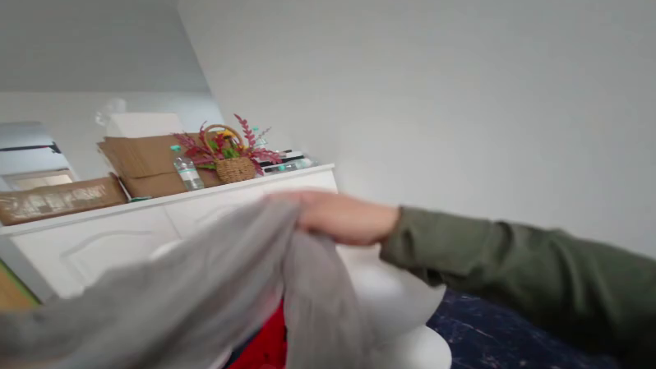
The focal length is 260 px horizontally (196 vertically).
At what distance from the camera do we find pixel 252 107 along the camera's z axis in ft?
6.062

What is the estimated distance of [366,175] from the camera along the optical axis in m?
1.430

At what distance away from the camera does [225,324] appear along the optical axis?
0.123 metres

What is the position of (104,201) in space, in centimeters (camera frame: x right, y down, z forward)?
(-72.0, 7.1, 79.4)

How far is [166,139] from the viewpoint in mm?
1009

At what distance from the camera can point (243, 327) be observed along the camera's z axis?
0.130 m

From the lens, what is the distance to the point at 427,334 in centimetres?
38.3

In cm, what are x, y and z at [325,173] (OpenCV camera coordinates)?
(-1.7, -5.8, 133.9)

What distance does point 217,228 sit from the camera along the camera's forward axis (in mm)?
169

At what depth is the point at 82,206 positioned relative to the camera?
0.762 meters

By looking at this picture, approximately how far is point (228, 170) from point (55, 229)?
584mm

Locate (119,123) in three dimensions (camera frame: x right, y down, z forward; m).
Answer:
(-0.747, -0.280, 0.974)

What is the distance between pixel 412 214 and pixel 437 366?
0.362 meters

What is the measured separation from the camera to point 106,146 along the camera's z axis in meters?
0.922
